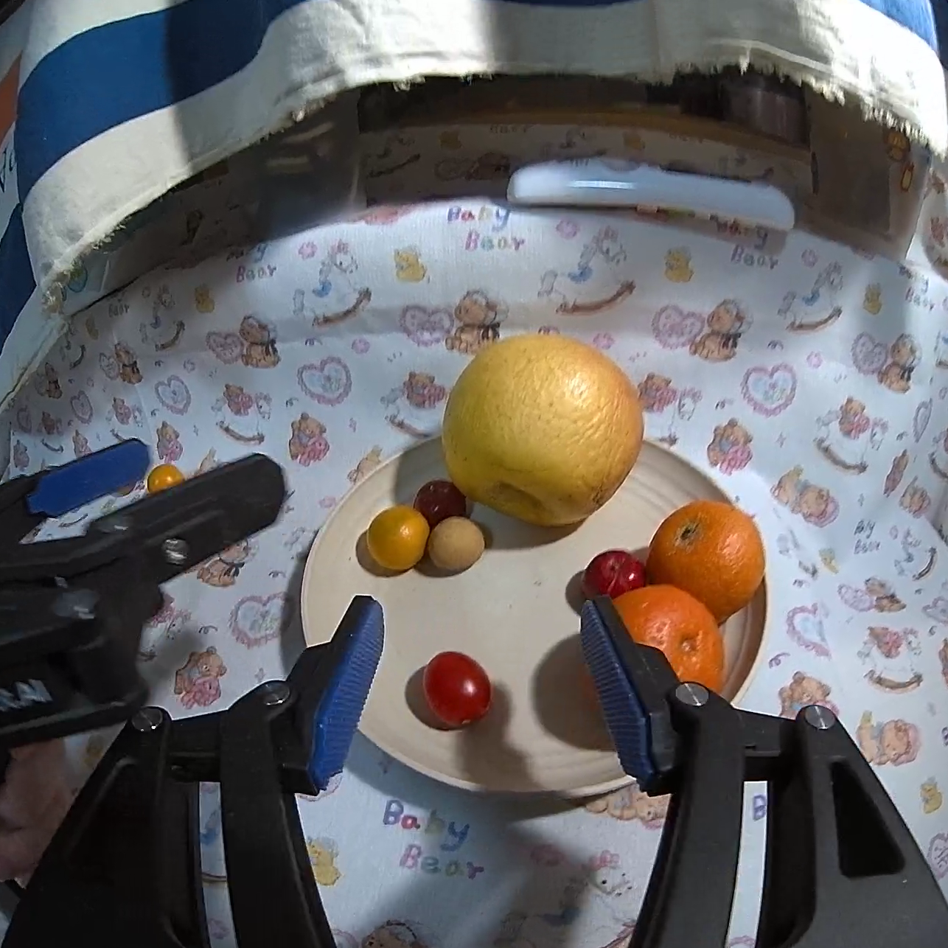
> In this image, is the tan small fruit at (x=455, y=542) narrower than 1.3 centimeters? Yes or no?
No.
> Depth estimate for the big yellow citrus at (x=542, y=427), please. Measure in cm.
16.8 centimeters.
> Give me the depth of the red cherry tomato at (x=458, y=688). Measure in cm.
14.3 centimeters.
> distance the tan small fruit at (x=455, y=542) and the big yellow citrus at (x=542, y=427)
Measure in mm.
62 millimeters.
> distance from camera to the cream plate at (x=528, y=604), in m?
0.188 meters.
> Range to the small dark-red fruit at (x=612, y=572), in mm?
172 millimeters.
